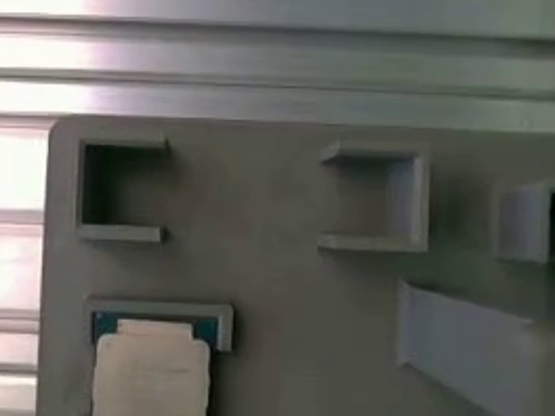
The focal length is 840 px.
**please estimate depth for the cpu at <152, 385>
Give it in cm. Digits only.**
31.2

**What's the as-the-crow-flies distance from point <511, 335> to the cpu at <152, 385>, in cm? Digits only.**
14.7

**camera to point <457, 30> distance pls
Give it in cm. Digits only.**
35.0

**what is distance between point <457, 30> and point <74, 383>
Give it in cm. Digits only.**
21.0

**Looking at this photo, what's the depth of point <366, 206>, in cm? Digits only.**
33.8

**Need to know the nearer one: point <95, 372> or point <511, 335>.**
point <511, 335>

**From where this photo was taken, how far away is point <74, 383>, in cm? Digits only.**
32.3

